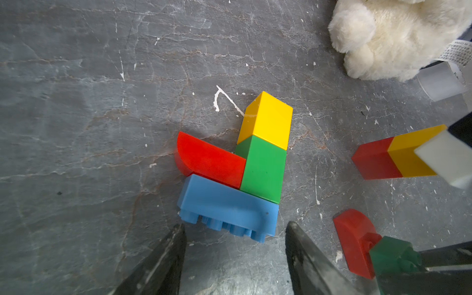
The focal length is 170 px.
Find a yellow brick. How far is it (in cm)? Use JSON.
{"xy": [268, 115], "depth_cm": 13.2}
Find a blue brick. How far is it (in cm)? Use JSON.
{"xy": [230, 209], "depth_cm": 10.2}
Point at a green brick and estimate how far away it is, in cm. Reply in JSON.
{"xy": [263, 177], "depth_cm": 11.7}
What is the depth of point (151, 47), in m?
0.141
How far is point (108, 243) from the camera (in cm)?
9.9
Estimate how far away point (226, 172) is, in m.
0.107
